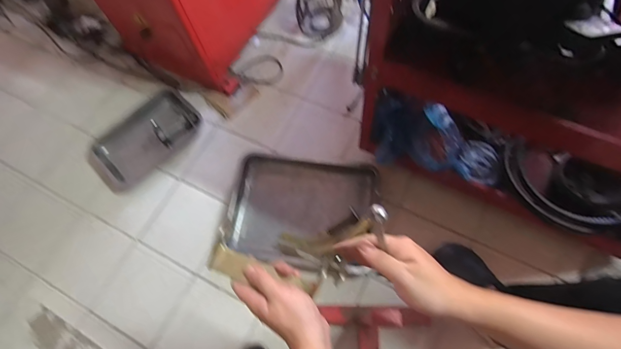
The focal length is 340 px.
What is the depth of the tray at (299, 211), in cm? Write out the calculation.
Edge pixels: (228, 202), (378, 202)
Physical size ≈ 41.2 cm
Size in pixels = 378 − 228 = 150 px
Depth = focal length × physical size ÷ size in pixels = 340 × 41.2 ÷ 150 = 93.4 cm
